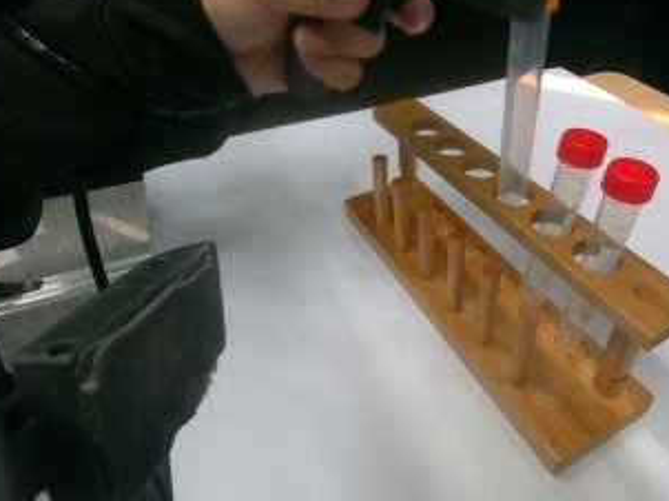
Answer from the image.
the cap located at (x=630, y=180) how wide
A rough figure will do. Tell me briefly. About 2 cm across.
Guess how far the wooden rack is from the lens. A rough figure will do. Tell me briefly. 25 cm.
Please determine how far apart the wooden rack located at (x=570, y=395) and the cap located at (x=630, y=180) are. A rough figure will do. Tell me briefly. Approximately 12 cm.
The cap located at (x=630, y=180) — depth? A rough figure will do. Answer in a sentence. It's 19 cm away.
